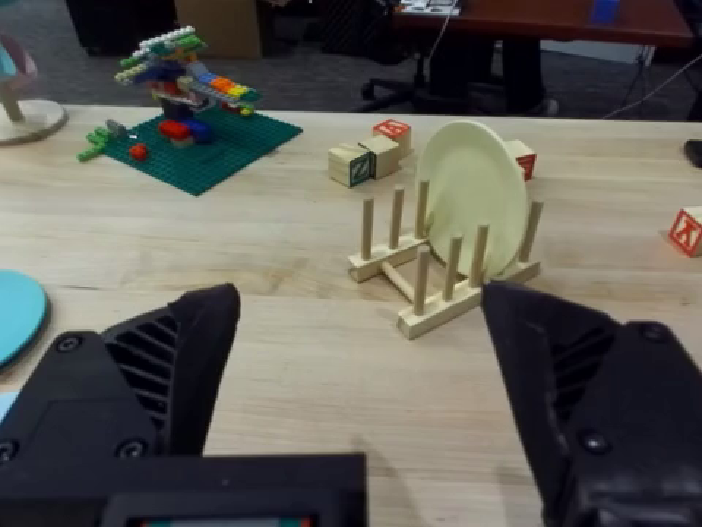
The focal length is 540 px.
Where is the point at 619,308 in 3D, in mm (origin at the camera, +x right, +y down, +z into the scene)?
(198, 33, 393)

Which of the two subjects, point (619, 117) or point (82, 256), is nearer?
point (82, 256)

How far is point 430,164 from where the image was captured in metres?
0.41

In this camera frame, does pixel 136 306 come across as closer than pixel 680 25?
Yes

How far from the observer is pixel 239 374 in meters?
0.35

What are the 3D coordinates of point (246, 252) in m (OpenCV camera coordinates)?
(-0.087, -0.009, 0.445)

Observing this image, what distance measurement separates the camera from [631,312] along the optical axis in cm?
39.0

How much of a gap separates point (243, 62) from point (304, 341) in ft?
9.92

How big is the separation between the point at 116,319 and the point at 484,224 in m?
0.27

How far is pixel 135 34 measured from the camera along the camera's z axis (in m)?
3.06

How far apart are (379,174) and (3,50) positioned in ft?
1.36

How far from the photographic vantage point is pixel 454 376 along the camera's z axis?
0.35m

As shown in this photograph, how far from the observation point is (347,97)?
8.899 feet

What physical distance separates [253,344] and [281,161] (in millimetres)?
245

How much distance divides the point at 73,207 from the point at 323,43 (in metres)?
3.01

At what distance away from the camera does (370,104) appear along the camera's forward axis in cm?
248.9

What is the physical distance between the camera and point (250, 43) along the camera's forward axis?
10.056 feet

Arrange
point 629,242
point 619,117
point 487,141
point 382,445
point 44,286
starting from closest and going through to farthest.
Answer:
point 382,445 < point 487,141 < point 44,286 < point 629,242 < point 619,117

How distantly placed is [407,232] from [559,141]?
0.24 m

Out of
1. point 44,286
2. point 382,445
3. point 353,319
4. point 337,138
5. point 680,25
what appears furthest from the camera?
point 680,25

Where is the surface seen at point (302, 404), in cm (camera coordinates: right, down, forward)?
(-3.0, 8.8, 33.4)

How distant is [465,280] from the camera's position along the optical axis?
39.5 cm

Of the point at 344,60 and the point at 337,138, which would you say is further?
the point at 344,60
